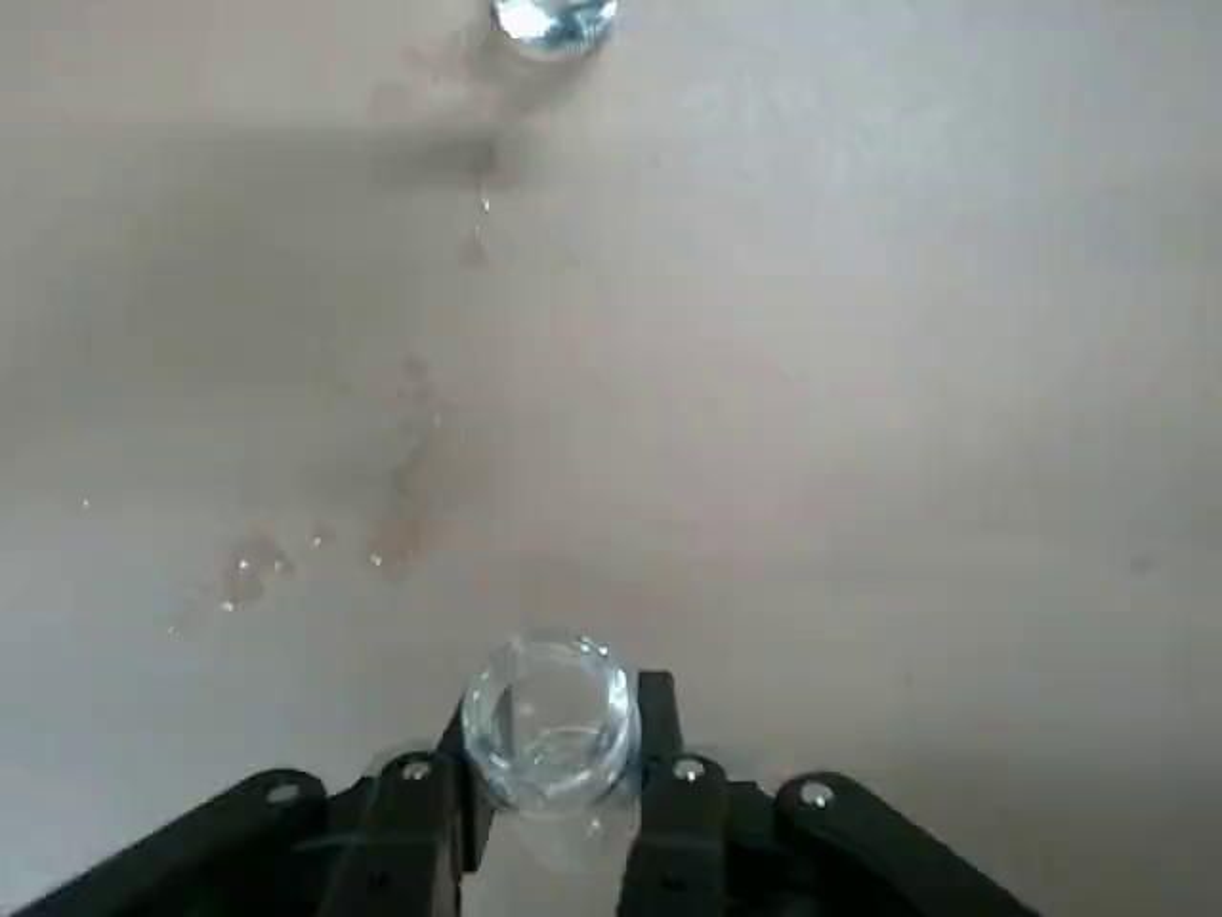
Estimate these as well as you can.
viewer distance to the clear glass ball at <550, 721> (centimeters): 12.8
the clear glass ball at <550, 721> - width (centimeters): 3.0
